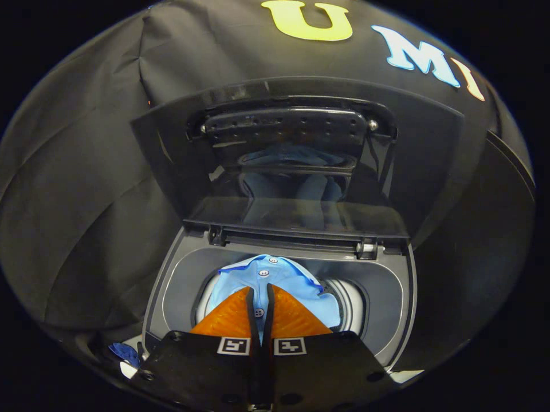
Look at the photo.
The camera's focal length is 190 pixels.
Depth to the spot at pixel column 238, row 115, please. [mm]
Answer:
157
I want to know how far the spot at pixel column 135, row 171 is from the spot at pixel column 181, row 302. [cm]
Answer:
50.3
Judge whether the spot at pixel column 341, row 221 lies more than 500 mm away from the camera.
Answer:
no
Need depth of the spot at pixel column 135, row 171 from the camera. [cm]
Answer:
48.6
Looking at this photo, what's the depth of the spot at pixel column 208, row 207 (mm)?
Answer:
281
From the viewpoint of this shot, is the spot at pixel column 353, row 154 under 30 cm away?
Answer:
yes
